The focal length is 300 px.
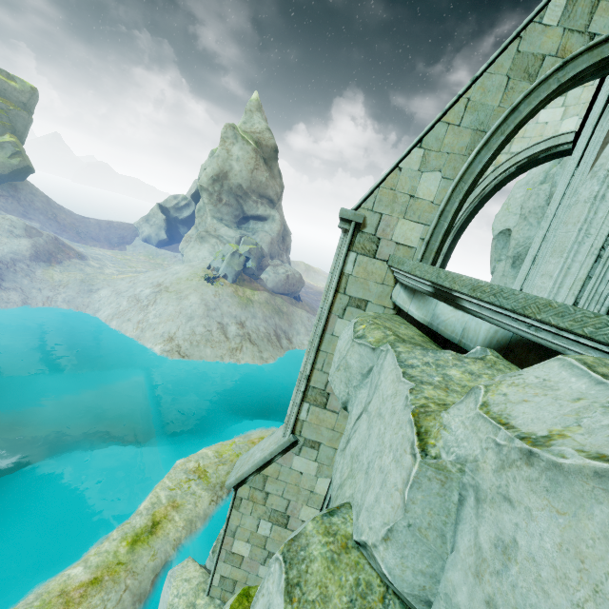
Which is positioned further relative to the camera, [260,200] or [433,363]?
[260,200]

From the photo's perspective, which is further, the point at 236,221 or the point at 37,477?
the point at 236,221

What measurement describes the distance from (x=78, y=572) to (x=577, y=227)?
1906cm

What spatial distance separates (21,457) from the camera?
21062mm

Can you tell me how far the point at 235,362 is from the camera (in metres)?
32.5

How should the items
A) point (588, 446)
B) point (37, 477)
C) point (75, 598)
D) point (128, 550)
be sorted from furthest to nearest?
point (37, 477) > point (128, 550) > point (75, 598) > point (588, 446)

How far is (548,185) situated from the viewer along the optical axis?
45.4 feet

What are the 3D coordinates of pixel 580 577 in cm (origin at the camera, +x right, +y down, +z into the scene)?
(93, 91, 102)

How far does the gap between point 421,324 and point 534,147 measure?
803 cm

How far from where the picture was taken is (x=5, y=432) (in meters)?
22.4

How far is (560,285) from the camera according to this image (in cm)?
552

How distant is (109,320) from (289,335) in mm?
21071

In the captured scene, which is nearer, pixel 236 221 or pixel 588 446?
pixel 588 446

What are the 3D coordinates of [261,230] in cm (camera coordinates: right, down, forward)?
(-665, -1132, 4675)

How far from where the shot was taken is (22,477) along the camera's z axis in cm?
1706

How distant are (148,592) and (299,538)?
49.7 ft

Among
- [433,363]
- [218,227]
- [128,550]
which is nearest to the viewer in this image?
[433,363]

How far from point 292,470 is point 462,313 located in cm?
531

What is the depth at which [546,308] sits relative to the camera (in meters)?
2.55

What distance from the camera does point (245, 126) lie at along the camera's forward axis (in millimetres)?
47188

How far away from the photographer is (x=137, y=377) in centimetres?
2791

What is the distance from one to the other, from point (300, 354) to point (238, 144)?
32.9 m

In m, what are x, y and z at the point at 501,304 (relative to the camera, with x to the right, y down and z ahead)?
(1.89, 0.00, 2.91)
